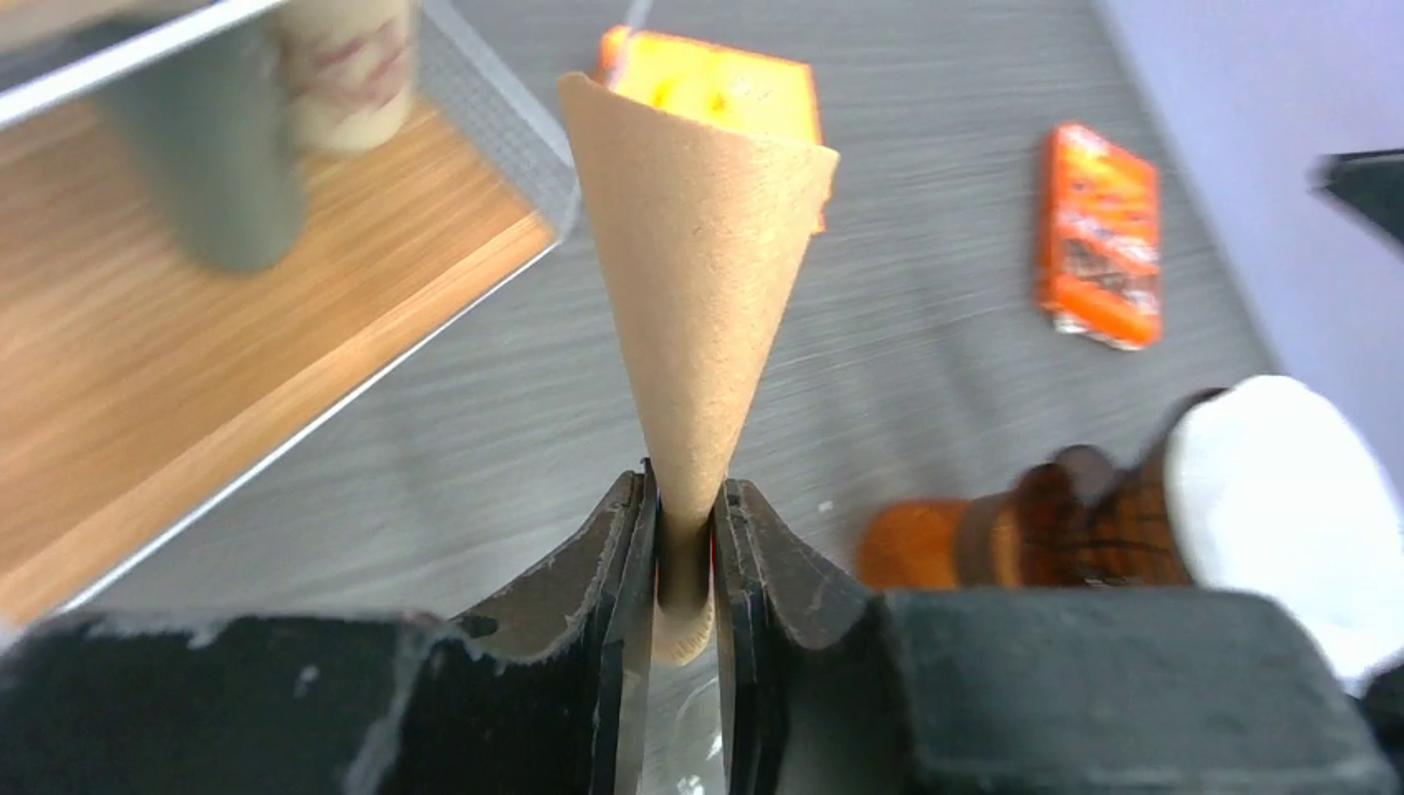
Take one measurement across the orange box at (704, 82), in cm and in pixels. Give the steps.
True size: about 14.5 cm
Edges: (599, 60), (817, 107)
Size in the image = sqrt((817 - 599)^2 + (107 - 60)^2) = 223 px
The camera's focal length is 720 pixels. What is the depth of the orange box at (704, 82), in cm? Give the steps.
Depth = focal length * true size / size in the image = 720 * 14.5 / 223 = 46.8 cm
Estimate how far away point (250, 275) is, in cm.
34.1
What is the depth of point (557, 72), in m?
0.454
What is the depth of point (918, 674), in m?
0.034
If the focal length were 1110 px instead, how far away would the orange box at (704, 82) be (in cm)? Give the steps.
Depth = focal length * true size / size in the image = 1110 * 14.5 / 223 = 72.2 cm
